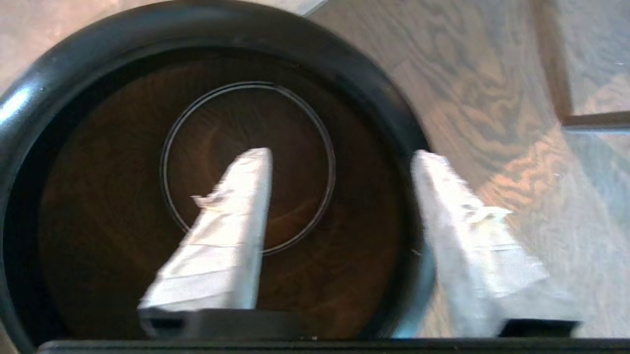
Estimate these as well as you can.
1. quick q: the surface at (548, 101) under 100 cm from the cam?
yep
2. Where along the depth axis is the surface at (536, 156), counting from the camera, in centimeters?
53.1 cm or so.
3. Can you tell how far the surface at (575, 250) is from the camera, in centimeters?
That's 55.1 cm.
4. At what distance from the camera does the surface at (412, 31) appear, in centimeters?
Around 51.3 cm.
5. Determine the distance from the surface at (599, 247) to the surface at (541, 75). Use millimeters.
About 327 mm.
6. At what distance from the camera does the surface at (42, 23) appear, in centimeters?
It's about 41.0 cm away.
